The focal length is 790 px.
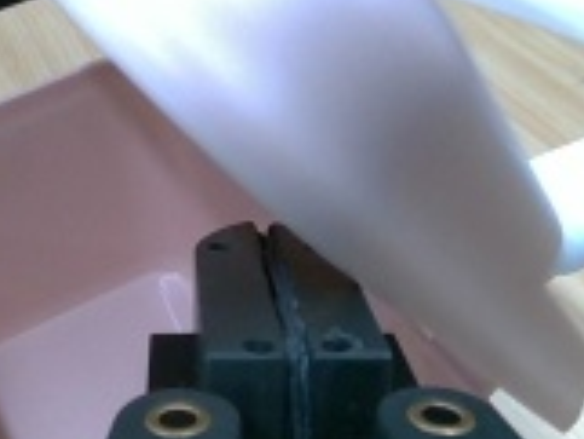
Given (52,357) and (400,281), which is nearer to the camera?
(400,281)

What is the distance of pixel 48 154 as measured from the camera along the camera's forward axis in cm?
31.3

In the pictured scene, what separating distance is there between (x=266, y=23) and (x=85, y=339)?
30.7 centimetres

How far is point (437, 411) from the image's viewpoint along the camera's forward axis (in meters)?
0.074

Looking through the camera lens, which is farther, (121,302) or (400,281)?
(121,302)

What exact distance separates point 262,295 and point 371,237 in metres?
0.015

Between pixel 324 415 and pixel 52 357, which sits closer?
pixel 324 415

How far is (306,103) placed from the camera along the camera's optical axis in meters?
0.079

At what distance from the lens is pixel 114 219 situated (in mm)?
351

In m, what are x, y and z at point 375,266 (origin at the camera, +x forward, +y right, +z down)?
(0.090, 0.009, 0.005)

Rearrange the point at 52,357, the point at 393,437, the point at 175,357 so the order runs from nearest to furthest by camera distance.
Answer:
the point at 393,437 → the point at 175,357 → the point at 52,357

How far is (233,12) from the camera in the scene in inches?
3.07

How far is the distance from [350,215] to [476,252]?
19 millimetres

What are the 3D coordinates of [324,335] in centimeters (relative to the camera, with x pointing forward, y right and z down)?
(8.3, 0.3, 1.2)

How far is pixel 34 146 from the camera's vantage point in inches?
12.06

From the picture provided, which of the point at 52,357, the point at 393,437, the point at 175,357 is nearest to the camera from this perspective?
the point at 393,437

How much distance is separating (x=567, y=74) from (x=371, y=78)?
0.452 metres

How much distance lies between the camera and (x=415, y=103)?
82mm

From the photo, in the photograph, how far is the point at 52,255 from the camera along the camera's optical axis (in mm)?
345

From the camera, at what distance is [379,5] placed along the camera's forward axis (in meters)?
0.079

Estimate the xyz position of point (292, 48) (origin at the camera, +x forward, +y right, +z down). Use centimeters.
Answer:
(7.8, 0.0, -1.7)

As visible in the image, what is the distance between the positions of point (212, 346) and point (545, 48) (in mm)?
480
